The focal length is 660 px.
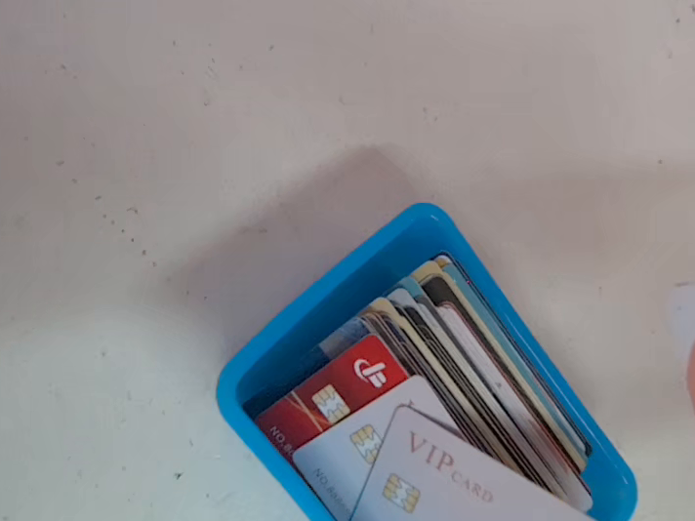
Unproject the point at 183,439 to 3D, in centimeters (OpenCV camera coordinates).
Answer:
(-5.1, 5.5, 22.6)

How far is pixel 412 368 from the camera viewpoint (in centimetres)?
20.9

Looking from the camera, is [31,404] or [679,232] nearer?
[31,404]

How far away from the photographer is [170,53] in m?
0.249

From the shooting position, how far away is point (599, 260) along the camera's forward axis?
29.0 centimetres

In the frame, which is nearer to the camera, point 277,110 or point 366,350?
point 366,350

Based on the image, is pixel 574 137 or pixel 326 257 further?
pixel 574 137

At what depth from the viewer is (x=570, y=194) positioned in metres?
0.292

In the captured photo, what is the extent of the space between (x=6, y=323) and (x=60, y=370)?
0.020m

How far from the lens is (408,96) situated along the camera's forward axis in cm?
27.6

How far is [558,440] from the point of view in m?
0.222

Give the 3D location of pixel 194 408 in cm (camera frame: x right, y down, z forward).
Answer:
(-4.8, 4.6, 22.8)

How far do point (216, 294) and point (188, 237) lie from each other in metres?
0.021

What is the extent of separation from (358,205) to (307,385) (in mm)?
76

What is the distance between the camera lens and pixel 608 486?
22.6 cm

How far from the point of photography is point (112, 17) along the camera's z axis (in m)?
0.245

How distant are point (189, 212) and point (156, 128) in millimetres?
30
